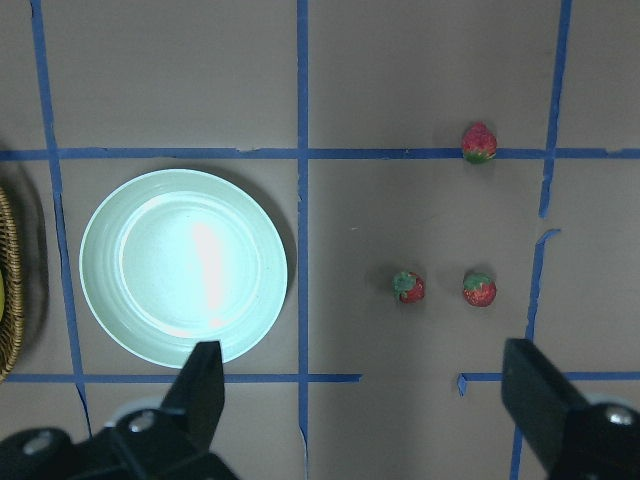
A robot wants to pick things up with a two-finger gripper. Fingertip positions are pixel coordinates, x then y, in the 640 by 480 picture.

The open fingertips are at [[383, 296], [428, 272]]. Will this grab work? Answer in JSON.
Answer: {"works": true}

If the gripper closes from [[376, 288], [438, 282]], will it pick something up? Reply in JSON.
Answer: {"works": true}

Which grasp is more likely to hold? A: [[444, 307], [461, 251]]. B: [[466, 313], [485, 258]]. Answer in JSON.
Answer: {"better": "B", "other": "slips"}

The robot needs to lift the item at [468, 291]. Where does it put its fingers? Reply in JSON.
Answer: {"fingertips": [[456, 303], [494, 268]]}

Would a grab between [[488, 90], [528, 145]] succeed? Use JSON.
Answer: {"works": false, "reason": "misses"}

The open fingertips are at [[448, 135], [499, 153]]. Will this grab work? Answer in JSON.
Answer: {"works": true}

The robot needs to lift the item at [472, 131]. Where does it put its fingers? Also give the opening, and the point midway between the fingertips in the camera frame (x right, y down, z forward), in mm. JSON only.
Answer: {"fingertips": [[470, 174], [480, 110]], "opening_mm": 59, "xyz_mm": [140, -90, 443]}

